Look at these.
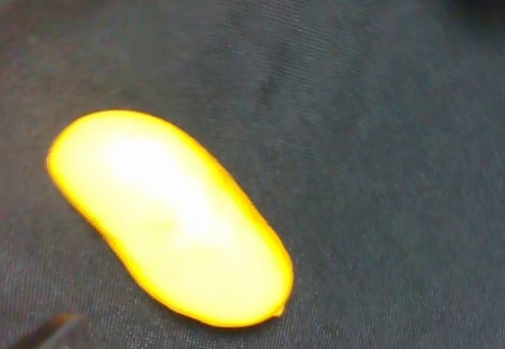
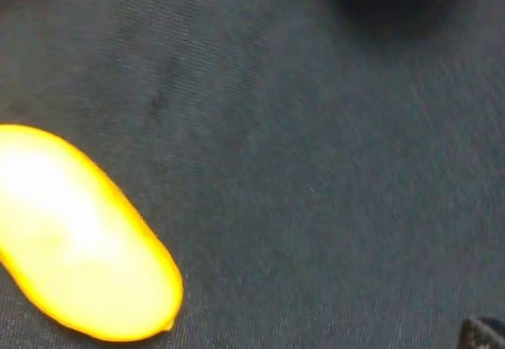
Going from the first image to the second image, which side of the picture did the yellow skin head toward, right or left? left
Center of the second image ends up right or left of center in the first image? right
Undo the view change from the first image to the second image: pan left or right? left
